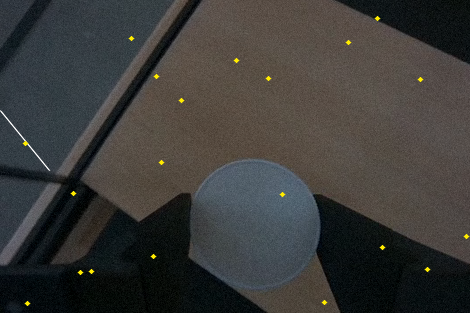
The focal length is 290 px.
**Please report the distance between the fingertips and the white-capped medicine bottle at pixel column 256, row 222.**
It's 0.014 meters.

